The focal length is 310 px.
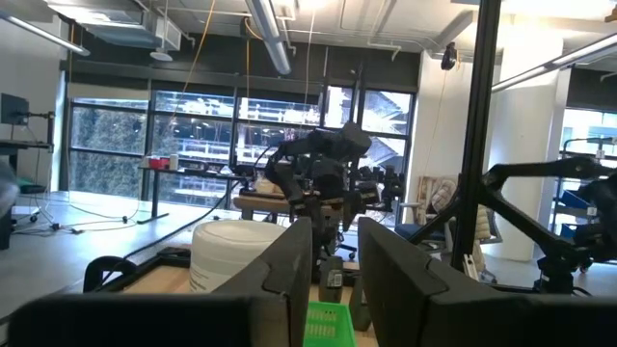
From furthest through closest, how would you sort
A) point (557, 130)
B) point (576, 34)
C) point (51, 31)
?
point (51, 31) → point (557, 130) → point (576, 34)

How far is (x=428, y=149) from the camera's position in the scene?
4380mm

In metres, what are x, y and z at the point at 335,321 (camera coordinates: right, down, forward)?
(0.042, 0.242, 0.519)

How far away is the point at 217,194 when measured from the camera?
466.2 cm

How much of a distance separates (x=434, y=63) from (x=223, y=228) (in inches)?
186.04

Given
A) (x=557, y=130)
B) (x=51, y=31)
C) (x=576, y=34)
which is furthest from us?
(x=51, y=31)

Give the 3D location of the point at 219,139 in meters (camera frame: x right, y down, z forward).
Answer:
(-1.369, -0.558, 4.688)

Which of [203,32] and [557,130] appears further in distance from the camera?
[203,32]

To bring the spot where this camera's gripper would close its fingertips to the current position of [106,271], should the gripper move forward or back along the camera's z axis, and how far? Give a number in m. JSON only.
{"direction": "forward", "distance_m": 0.539}

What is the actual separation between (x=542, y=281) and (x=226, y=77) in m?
4.646

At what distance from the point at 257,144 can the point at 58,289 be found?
9.617 ft

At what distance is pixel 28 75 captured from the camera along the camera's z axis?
4.256 meters

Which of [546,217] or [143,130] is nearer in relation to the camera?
[546,217]

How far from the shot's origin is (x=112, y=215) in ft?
14.004

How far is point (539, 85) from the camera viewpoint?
12.960ft

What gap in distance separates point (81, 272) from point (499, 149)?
484.7cm

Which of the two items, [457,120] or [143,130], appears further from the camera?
[143,130]

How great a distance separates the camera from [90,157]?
480.7 cm

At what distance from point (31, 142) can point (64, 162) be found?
1.127 metres

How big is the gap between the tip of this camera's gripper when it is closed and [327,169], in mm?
519

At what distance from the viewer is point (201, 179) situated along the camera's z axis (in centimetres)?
464.7

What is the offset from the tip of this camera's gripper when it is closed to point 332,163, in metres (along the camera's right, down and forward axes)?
(0.033, -0.045, 0.517)

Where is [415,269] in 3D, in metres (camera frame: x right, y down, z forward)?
(0.023, 0.020, 0.068)

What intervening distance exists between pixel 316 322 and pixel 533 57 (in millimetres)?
4566

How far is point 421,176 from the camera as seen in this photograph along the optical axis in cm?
437.8

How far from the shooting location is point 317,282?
0.745 meters

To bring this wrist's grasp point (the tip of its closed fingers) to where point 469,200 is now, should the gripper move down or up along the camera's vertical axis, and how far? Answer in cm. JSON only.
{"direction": "down", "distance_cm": 3.6}
